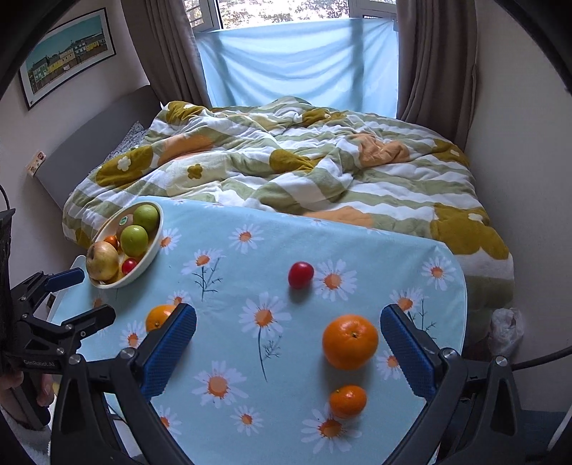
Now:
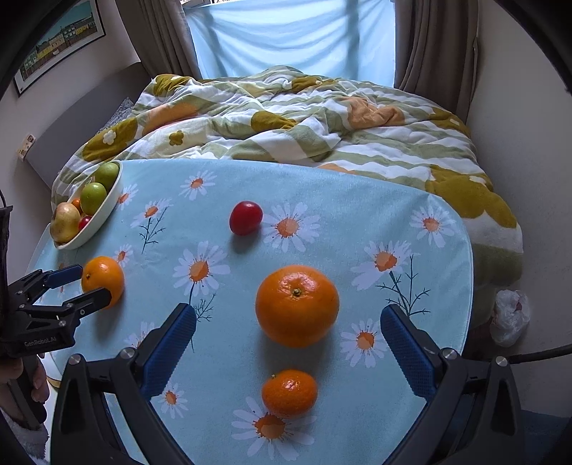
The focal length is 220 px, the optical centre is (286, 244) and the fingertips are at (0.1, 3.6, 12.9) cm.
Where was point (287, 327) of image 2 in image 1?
[347, 358]
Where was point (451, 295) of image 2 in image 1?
[450, 326]
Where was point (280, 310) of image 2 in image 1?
[344, 347]
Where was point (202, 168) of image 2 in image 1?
[247, 221]
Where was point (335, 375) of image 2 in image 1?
[374, 386]
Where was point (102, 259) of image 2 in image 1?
[166, 307]
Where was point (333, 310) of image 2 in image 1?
[376, 344]
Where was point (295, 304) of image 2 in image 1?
[355, 342]
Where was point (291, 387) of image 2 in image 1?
[352, 396]
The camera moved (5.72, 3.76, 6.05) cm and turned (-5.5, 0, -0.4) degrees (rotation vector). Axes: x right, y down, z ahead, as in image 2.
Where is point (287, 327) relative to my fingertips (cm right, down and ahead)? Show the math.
Match in image 1: (347, 358)
Lens distortion: too large to triangulate
Depth by eye ≈ 13.1 cm
Right of the camera ≈ 0.0 cm
Down from the camera ≈ 5.1 cm
Offset = (right, down, depth) - fingertips = (0.0, 5.1, 13.1) - (0.1, 3.6, 12.9) = (-0.1, 1.5, 0.2) cm
Would closing now pinch that exact spot? maybe
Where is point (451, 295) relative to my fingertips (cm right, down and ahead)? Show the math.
Match in image 1: (450, 326)
Lens distortion: too large to triangulate
Depth by eye ≈ 14.5 cm
Right of the camera ≈ 14.0 cm
Down from the camera ≈ 4.3 cm
Offset = (right, down, depth) - fingertips = (14.0, 4.3, 14.5) - (0.1, 3.6, 12.9) = (13.9, 0.7, 1.6) cm
Would closing now pinch that exact spot? no
